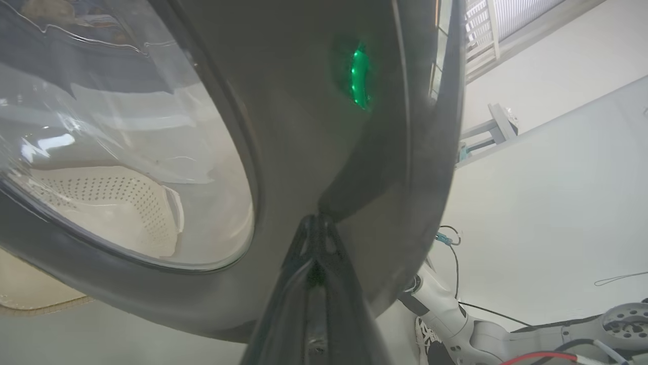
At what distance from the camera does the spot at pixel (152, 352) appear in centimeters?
46.4
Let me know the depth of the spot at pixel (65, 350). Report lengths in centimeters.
38.6
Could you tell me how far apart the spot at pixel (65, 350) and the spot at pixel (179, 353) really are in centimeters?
19.1
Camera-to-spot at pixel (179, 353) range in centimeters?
49.0
